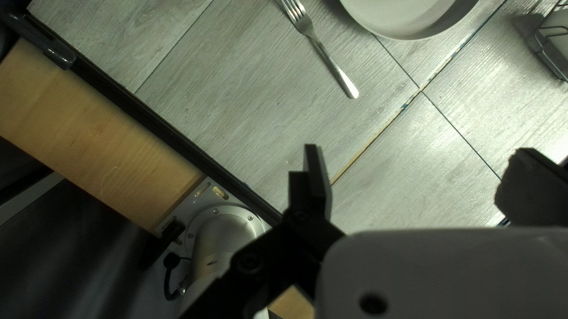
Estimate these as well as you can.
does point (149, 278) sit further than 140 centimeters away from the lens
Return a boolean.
false
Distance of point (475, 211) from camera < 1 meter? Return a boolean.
true
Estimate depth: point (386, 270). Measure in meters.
About 0.071 meters.
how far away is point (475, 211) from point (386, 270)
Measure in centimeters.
60.6 centimeters
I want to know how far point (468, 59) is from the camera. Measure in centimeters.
Depth: 49.5 centimeters.
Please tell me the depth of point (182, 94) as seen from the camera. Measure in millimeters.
Somewhere near 448 millimeters.
